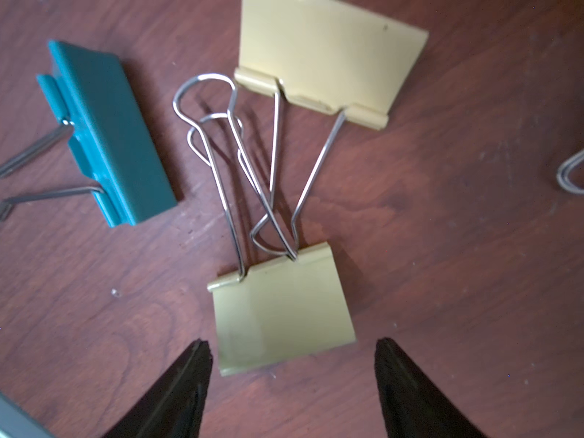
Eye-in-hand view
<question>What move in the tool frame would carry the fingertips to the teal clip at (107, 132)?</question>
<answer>2.3 inches left; 3.0 inches up; 0.5 inches forward</answer>
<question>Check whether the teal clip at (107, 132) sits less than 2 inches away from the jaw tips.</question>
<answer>no</answer>
